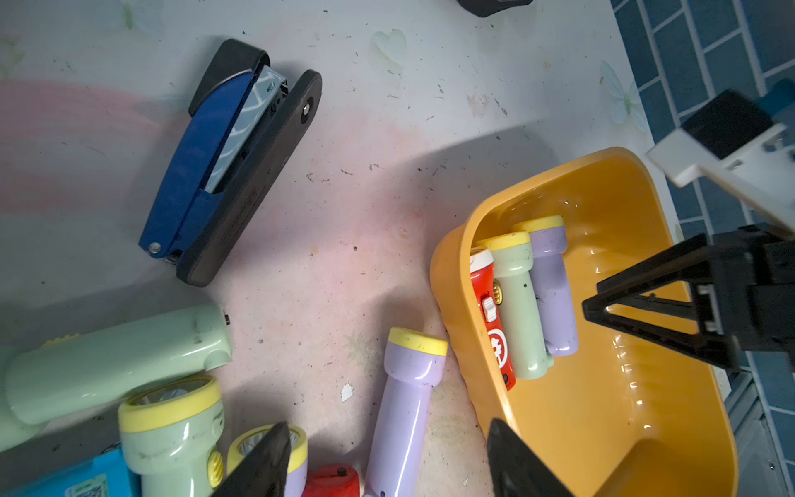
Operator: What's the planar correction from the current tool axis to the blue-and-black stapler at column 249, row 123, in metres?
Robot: Move the gripper 0.091 metres left and 0.083 metres up.
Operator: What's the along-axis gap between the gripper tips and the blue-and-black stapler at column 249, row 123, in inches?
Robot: Looks like 5.6 inches.
